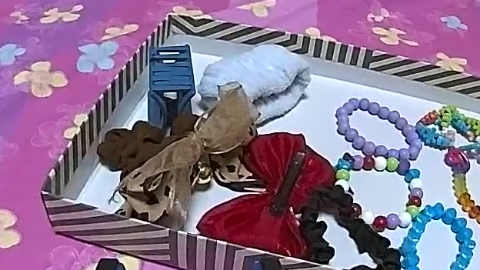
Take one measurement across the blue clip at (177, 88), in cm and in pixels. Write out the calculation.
True span ≈ 3.1 cm
Edge pixels: (148, 88), (195, 88)
Span in the image = 195 - 148 = 47 px
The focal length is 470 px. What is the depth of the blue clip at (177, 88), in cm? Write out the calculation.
Distance = focal length * true span / span in the image = 470 * 3.1 / 47 = 31.0 cm
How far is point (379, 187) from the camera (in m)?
0.31
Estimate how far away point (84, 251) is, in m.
0.27
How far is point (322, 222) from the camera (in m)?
0.26
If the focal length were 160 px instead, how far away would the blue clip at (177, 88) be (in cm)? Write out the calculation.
Distance = focal length * true span / span in the image = 160 * 3.1 / 47 = 10.6 cm
